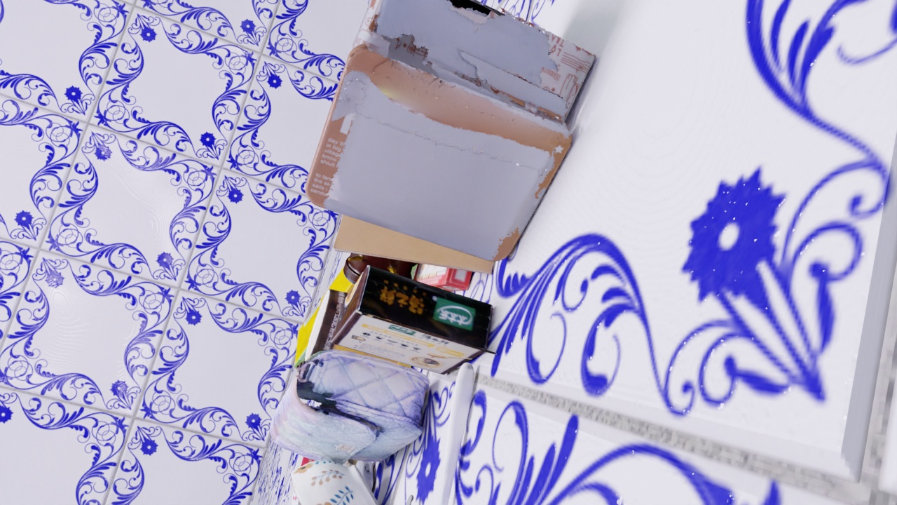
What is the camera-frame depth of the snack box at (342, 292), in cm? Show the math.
Opposite edges: (294, 362), (415, 265)
Actual size parallel to the image plane ≈ 21.9 cm
Apparent size = √((415 - 294)² + (362 - 265)²) = 155 px
Focal length ≈ 640 px
Depth = focal length × actual size / apparent size = 640 × 21.9 / 155 = 90.4 cm
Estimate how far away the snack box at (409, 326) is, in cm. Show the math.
Opposite edges: (346, 306), (488, 339)
Actual size parallel to the image plane ≈ 12.4 cm
Apparent size = √((488 - 346)² + (339 - 306)²) = 146 px
Depth = focal length × actual size / apparent size = 640 × 12.4 / 146 = 54.4 cm
